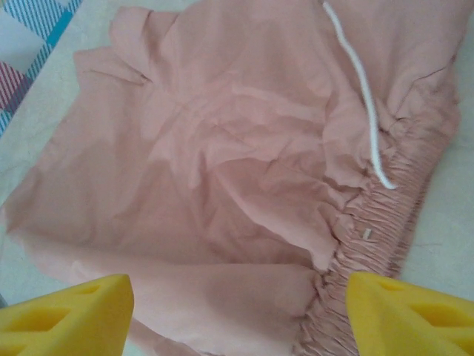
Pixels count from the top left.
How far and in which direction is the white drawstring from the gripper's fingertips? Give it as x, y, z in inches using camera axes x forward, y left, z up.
(6.1, -3.9, 5.7)
